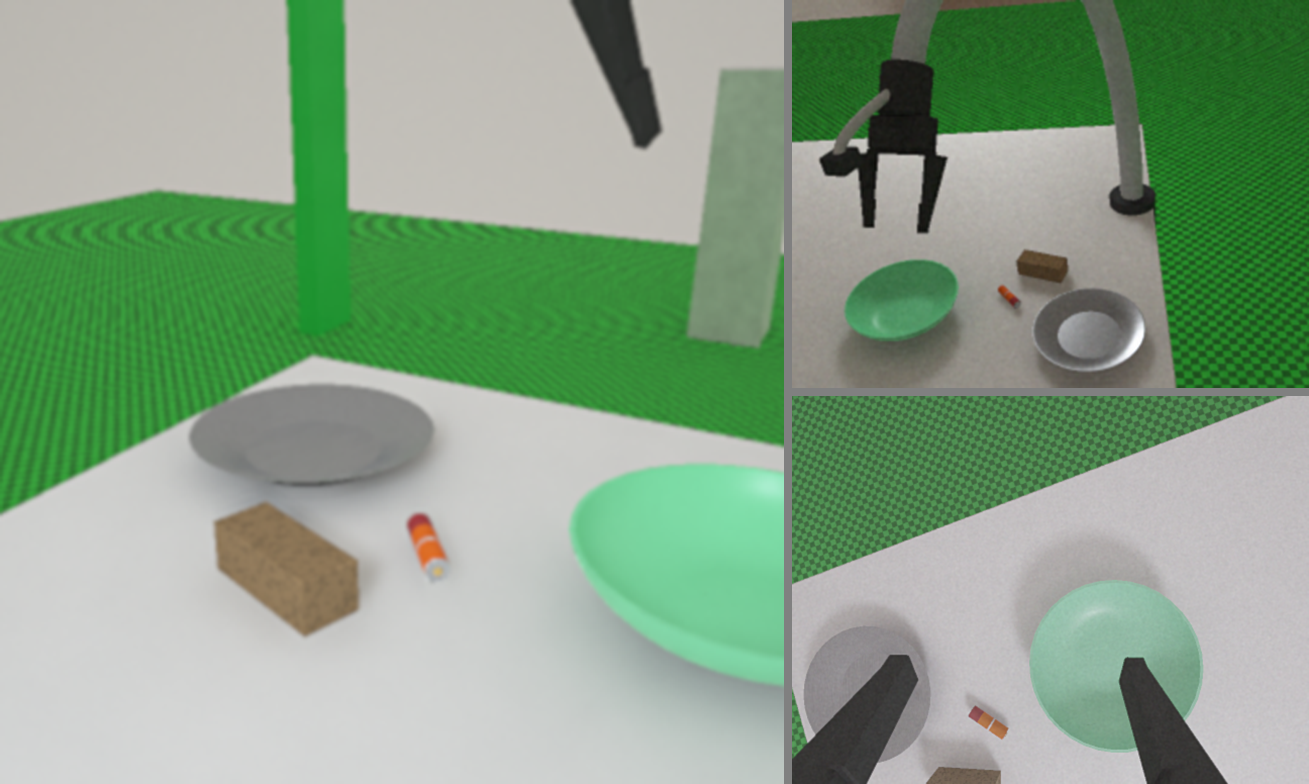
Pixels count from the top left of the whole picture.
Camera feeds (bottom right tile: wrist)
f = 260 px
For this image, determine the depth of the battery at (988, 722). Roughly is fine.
30 centimeters.

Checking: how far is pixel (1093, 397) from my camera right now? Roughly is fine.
109 centimeters.

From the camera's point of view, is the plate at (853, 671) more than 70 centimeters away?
No.

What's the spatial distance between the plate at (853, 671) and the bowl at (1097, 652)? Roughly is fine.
31 centimeters.

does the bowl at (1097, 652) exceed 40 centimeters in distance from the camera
No.

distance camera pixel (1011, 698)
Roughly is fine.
32 centimeters.

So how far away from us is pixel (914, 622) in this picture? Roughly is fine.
33 centimeters.

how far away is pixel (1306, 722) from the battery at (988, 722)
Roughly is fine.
36 centimeters.

